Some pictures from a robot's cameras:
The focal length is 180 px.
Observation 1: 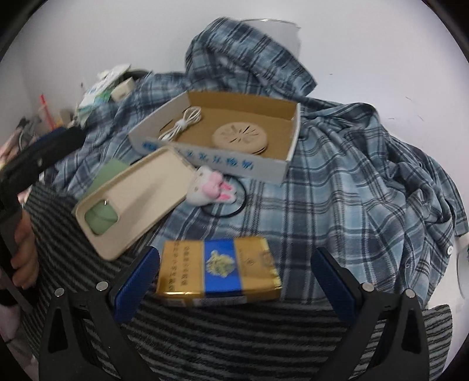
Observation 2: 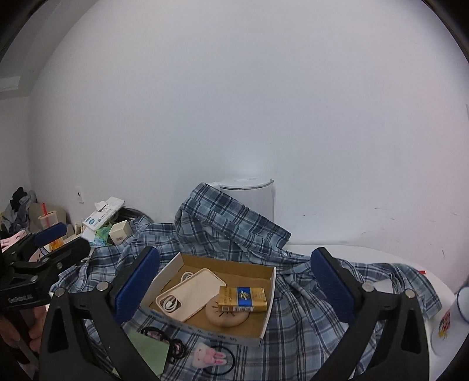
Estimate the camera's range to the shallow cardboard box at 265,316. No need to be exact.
It's roughly 26 centimeters from the lens.
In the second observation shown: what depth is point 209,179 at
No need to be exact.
Roughly 54 centimeters from the viewpoint.
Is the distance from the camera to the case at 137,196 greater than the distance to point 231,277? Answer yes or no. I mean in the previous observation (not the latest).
Yes.
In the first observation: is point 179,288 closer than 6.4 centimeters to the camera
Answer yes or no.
No.
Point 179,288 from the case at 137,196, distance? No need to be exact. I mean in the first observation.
approx 12 centimeters
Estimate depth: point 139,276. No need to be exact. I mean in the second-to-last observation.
The depth is 8 centimeters.
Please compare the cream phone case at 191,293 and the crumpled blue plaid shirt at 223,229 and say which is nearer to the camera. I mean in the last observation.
I'd say the cream phone case.
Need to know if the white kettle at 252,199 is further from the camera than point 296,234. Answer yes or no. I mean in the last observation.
No.
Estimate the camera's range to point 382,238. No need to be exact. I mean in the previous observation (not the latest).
It's 14 centimeters away.
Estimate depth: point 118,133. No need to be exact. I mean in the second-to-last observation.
Its depth is about 31 centimeters.
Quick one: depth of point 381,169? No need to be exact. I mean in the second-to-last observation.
It's roughly 21 centimeters from the lens.
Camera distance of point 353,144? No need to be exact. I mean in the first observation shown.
The camera is 24 centimeters from point 353,144.
